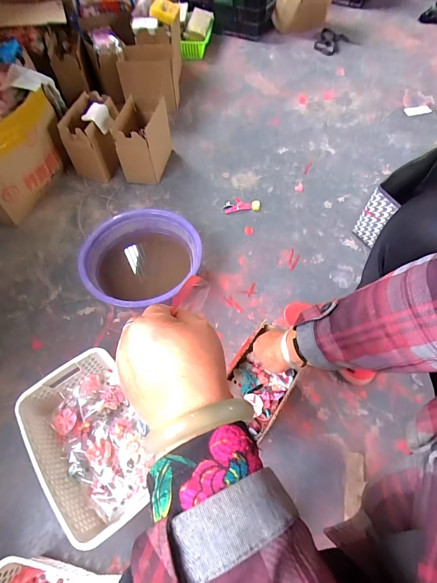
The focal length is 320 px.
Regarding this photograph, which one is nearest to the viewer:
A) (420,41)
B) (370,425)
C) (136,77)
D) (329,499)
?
(329,499)

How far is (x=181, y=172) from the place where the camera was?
3.619 ft

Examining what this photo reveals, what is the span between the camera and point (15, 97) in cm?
90.6

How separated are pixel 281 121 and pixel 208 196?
1.722 feet

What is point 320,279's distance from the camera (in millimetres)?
848

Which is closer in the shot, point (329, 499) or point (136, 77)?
point (329, 499)

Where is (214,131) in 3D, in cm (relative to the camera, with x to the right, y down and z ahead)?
(-1.4, -60.2, 120.1)

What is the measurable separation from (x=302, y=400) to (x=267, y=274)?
33.8cm

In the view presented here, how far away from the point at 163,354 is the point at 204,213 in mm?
845

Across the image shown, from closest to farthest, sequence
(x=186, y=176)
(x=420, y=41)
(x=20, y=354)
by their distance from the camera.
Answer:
(x=20, y=354)
(x=186, y=176)
(x=420, y=41)

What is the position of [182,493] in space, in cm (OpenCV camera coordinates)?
(-1.9, 10.9, 17.2)

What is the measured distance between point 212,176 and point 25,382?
2.715 feet

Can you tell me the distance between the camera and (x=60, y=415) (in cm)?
65.2

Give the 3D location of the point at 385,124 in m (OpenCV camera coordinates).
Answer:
(0.645, -0.645, 1.231)

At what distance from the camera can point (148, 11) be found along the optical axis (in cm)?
128.5

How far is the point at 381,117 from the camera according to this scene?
1257mm

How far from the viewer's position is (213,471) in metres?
0.172

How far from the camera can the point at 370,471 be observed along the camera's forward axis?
23.85 inches

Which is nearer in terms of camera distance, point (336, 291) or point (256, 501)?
point (256, 501)

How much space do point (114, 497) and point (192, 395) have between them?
0.510 metres

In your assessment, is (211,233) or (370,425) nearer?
(370,425)

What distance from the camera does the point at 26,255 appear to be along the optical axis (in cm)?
94.3

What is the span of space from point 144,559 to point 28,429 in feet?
1.802
